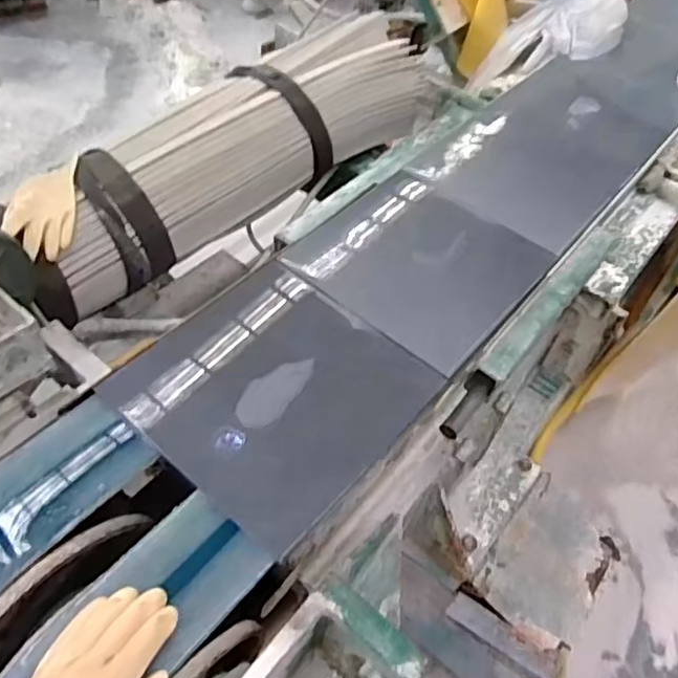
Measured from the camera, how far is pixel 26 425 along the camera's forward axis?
2.380 feet

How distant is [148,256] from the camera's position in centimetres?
103.7

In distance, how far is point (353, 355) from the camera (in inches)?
30.87

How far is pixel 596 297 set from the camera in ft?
3.199

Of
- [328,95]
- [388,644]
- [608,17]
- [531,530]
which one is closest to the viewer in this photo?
[388,644]

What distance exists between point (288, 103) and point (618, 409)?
1.194 meters

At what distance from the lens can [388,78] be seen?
121.8cm

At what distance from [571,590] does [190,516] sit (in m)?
0.698

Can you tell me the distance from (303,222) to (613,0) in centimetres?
92.9

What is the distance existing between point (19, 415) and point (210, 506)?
274 millimetres

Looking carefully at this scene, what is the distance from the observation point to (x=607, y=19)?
51.89 inches

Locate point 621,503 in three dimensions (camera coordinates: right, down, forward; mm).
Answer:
(698, 406, 1495)

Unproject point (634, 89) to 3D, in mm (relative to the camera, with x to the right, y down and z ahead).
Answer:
(630, -531, 1291)

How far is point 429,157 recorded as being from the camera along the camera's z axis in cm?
105.6

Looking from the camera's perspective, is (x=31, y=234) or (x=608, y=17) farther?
(x=608, y=17)

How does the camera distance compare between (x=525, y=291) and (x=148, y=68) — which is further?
(x=148, y=68)

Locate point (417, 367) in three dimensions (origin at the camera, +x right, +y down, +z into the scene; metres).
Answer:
(0.103, 0.037, 0.792)

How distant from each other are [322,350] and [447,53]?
3.528 feet

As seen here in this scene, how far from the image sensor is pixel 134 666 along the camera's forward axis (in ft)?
1.738

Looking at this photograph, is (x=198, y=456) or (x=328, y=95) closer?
(x=198, y=456)

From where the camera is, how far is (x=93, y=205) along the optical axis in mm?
990

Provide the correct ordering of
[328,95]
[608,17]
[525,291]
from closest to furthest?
1. [525,291]
2. [328,95]
3. [608,17]

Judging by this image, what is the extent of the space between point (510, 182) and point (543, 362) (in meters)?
0.358
